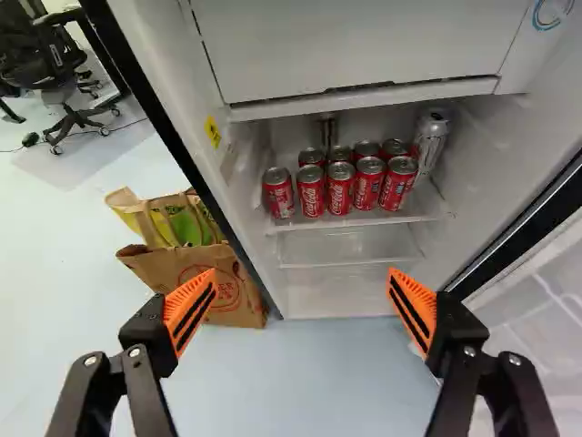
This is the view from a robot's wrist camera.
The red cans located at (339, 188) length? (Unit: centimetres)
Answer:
11.0
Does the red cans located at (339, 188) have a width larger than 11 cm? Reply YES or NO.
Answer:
NO
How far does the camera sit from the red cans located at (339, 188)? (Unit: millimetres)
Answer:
411
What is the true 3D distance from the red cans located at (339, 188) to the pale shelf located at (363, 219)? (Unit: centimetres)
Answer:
9.3
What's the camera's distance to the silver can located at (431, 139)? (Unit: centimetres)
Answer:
40.9
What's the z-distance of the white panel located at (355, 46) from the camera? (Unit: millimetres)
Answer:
226
